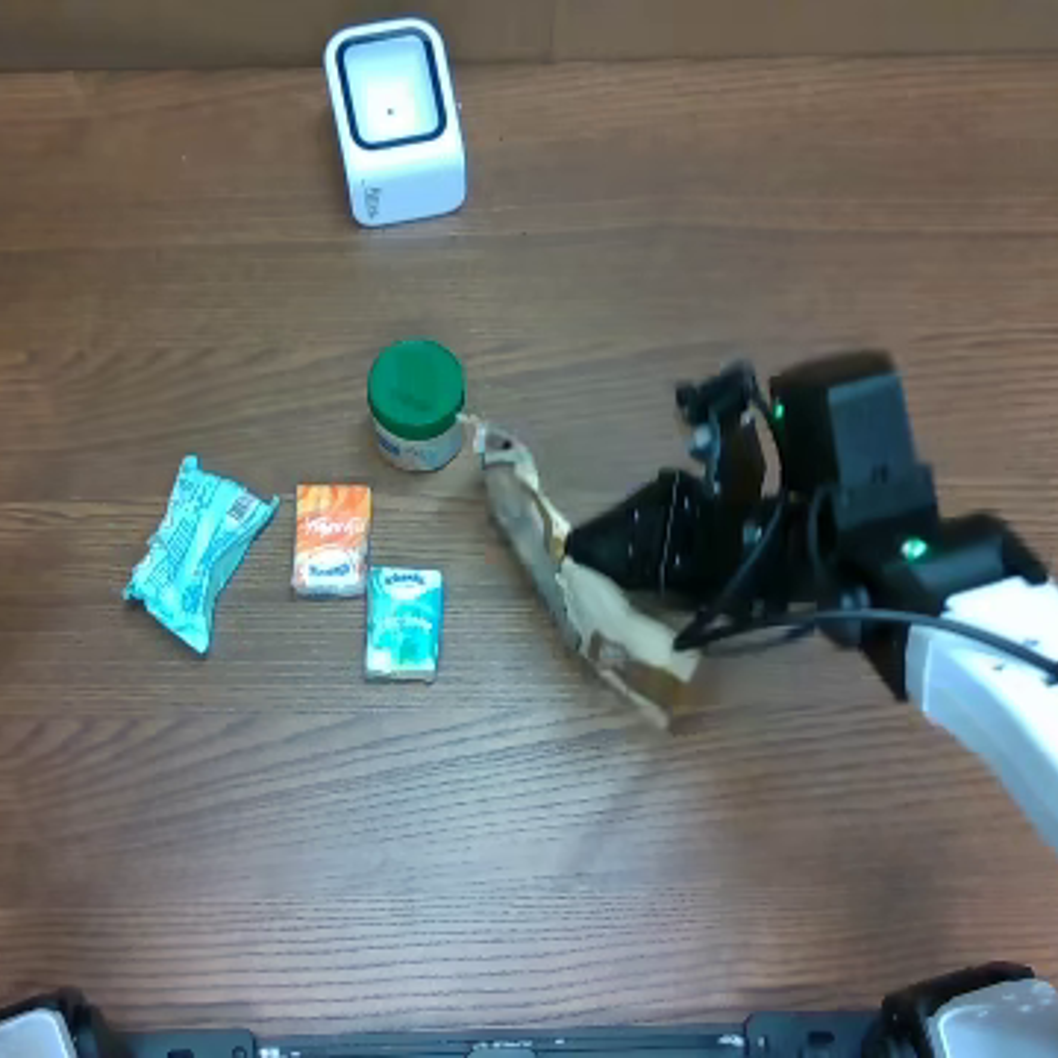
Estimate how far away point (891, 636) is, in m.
0.59
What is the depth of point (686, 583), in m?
0.72
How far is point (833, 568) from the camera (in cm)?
62.5
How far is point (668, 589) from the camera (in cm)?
70.9
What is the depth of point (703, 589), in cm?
73.0
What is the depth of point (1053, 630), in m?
0.55
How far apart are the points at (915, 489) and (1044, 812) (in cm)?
18.0
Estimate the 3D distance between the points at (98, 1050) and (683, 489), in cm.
42.3
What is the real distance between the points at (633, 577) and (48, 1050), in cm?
37.9
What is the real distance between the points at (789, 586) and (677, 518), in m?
0.07
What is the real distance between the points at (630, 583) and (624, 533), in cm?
7.7
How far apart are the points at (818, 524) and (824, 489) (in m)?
0.03
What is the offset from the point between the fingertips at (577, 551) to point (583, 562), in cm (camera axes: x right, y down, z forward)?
0.2, 0.7, -1.4
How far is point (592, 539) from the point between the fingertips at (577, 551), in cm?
1.8
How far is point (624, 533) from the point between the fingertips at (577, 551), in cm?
3.4
